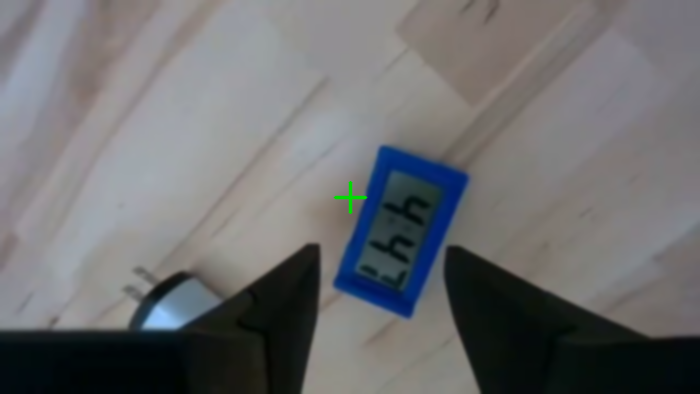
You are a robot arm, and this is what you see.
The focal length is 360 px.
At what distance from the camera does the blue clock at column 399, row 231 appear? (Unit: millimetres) 139 millimetres, roughly.
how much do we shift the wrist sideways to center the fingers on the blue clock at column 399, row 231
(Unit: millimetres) Approximately 8 millimetres to the right.
